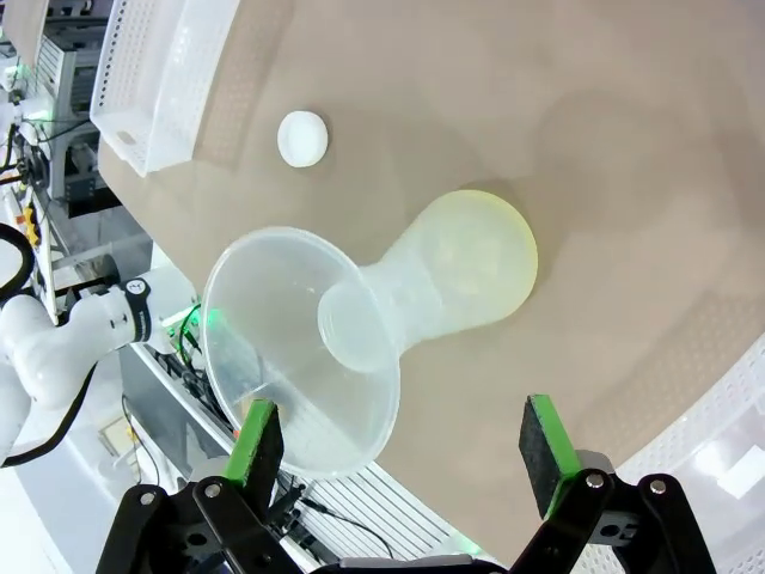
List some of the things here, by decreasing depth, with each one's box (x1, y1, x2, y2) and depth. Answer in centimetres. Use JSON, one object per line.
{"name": "white plastic basket", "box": [91, 0, 239, 177], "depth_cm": 49.7}
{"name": "white bottle cap", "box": [277, 111, 329, 167], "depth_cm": 38.7}

